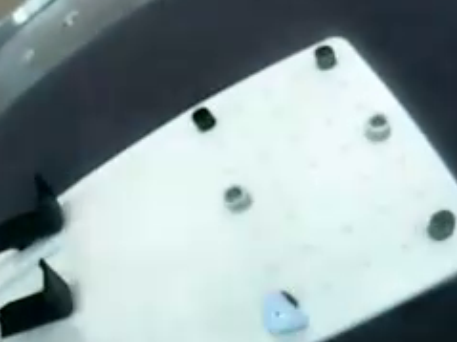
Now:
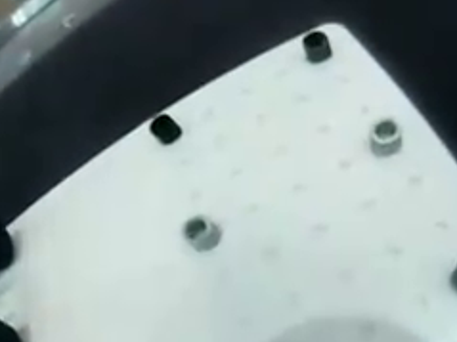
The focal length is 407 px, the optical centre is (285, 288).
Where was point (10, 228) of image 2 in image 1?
[60, 199]
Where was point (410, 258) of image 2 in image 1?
[395, 216]
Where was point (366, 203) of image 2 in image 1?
[363, 176]
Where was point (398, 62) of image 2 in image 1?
[389, 69]
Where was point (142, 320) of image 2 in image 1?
[187, 266]
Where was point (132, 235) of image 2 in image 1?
[177, 202]
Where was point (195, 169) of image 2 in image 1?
[230, 150]
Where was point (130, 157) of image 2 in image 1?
[173, 141]
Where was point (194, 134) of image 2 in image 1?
[227, 124]
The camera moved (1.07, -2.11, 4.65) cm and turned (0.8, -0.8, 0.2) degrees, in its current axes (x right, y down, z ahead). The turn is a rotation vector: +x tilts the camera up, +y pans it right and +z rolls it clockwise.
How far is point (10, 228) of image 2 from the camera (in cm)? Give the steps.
In image 1: (60, 199)
Lens distortion: too large to triangulate
Depth by eye ≈ 19.9 cm
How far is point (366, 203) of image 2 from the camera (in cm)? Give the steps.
In image 1: (363, 176)
Lens distortion: too large to triangulate
Depth by eye ≈ 14.1 cm
